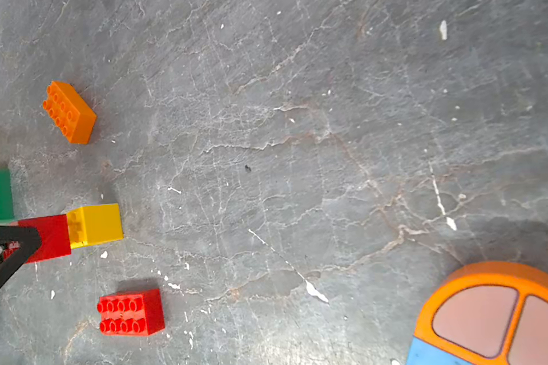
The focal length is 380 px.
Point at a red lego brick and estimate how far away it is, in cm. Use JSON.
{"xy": [132, 313], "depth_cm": 32.1}
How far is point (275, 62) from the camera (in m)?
0.250
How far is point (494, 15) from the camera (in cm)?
17.7
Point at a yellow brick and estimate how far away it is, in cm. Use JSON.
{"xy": [93, 220], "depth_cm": 33.8}
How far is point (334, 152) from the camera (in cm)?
22.7
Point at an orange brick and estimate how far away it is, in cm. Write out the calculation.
Location: (71, 113)
Opposite edges: (48, 88), (90, 136)
Span in the image = sqrt((90 - 48)**2 + (136 - 88)**2) = 64 px
Physical span ~ 6.8 cm
Depth = focal length * physical span / span in the image = 380 * 6.8 / 64 = 40.4 cm
